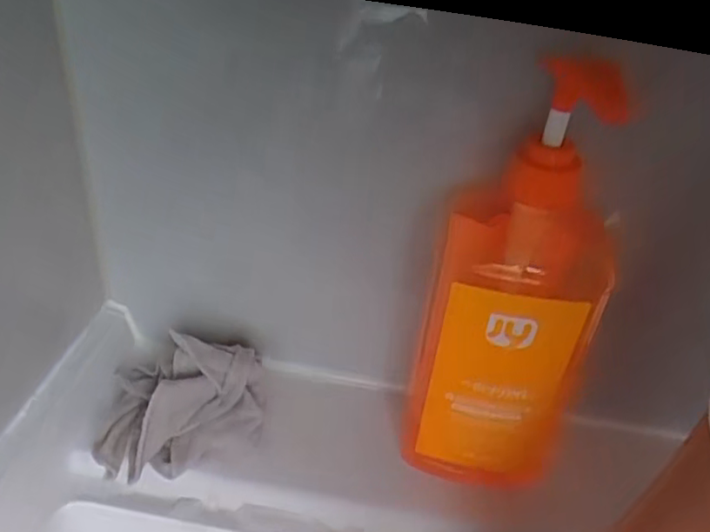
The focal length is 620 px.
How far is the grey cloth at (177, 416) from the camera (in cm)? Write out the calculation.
Opposite edges: (96, 440), (259, 438)
Real span ≈ 10.5 cm
Apparent span = √((259 − 96)² + (440 − 438)²) = 163 px
Depth = focal length × real span / apparent span = 620 × 10.5 / 163 = 39.9 cm
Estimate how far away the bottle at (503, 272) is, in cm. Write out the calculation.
Opposite edges: (577, 56), (476, 482)
Real span ≈ 24.8 cm
Apparent span = √((577 − 476)² + (482 − 56)²) = 438 px
Depth = focal length × real span / apparent span = 620 × 24.8 / 438 = 35.1 cm
